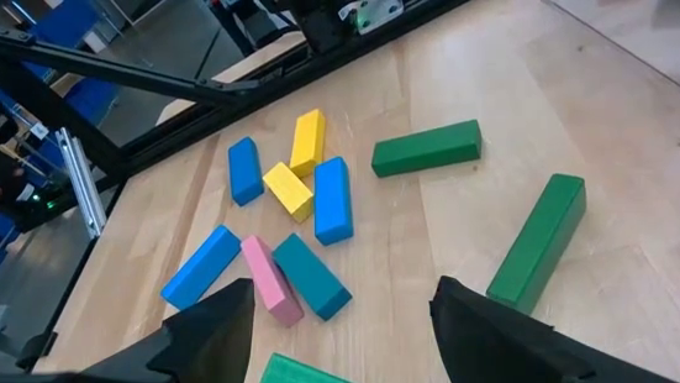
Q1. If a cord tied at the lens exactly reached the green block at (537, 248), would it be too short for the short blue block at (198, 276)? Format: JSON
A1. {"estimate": "yes"}

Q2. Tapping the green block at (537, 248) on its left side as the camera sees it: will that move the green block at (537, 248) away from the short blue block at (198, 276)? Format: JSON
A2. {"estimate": "yes"}

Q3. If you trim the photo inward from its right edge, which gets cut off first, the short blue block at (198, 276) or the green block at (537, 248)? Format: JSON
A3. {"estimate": "the green block"}

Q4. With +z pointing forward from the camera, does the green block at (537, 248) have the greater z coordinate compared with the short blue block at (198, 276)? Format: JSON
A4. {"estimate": "no"}

